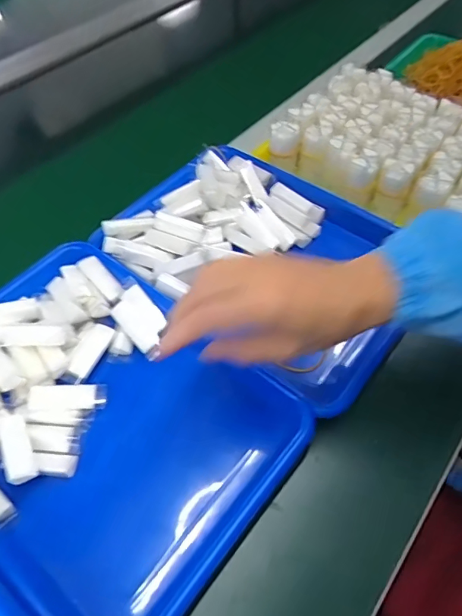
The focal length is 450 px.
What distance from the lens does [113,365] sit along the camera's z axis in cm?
43.7

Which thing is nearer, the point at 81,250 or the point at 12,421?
the point at 12,421

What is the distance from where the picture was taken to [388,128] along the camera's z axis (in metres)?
0.547

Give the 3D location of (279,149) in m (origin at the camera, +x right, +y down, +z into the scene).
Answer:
(0.059, -0.195, 0.554)

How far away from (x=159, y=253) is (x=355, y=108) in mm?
313

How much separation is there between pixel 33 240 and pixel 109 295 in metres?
0.586

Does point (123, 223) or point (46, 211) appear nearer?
point (123, 223)

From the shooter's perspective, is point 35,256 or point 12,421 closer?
point 12,421

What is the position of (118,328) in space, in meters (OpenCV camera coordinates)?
(-0.110, 0.020, 0.440)

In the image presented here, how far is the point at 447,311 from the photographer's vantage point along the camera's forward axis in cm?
30.7

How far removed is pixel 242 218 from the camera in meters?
0.510

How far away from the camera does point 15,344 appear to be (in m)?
0.409

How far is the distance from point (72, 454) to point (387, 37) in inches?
36.07

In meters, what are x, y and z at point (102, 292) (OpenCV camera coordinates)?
(-0.131, -0.016, 0.460)

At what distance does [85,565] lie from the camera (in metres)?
0.365

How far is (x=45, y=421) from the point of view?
15.36 inches

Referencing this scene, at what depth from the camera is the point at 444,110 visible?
0.574 m

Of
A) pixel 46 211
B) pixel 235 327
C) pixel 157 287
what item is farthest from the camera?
pixel 46 211

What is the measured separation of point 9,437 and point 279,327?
0.244 metres

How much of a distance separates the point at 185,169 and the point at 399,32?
0.609m

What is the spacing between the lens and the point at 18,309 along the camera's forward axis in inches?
17.68

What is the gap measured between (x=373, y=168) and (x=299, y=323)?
0.296 meters

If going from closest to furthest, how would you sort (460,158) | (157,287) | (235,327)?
(235,327), (157,287), (460,158)
